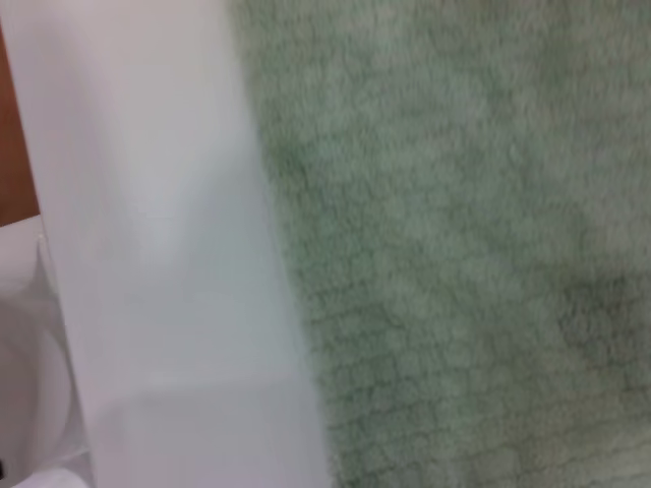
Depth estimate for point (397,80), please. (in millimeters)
Approx. 224 mm.
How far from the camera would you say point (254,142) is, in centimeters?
Approx. 22.5 cm.
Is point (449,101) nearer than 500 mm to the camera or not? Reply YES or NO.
YES.
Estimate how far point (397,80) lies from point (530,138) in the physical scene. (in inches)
Approx. 2.0 in.
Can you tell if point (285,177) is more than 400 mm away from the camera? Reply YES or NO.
NO.
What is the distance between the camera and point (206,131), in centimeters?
Approx. 22.6 cm.
